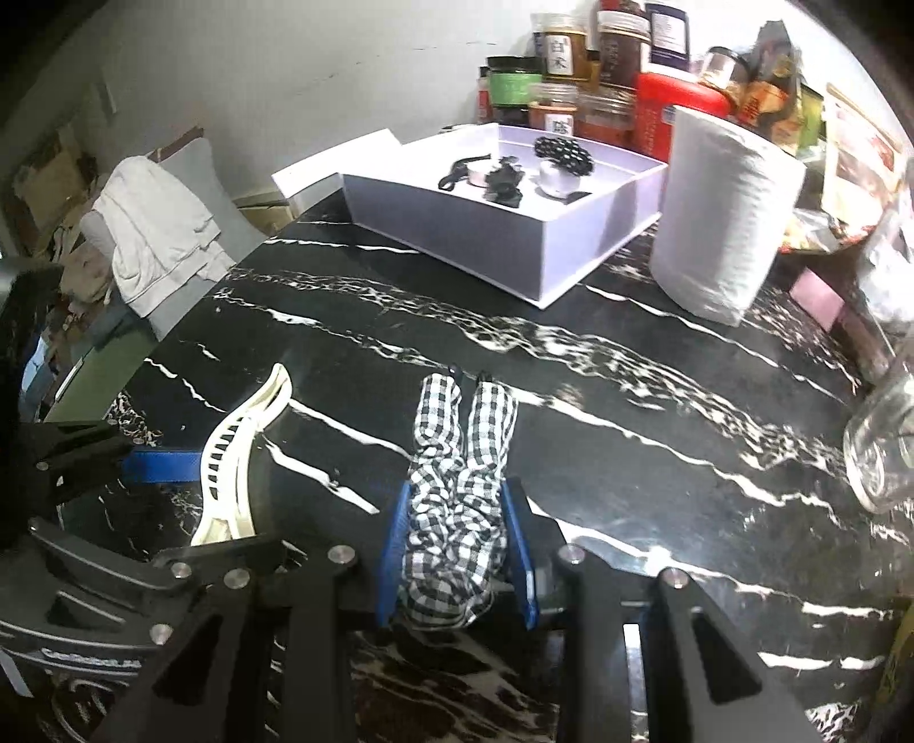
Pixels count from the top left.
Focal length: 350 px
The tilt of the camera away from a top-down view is 40 degrees.
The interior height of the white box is 0.055 m.
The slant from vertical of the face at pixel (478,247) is 1 degree.
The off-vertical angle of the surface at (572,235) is 0 degrees.
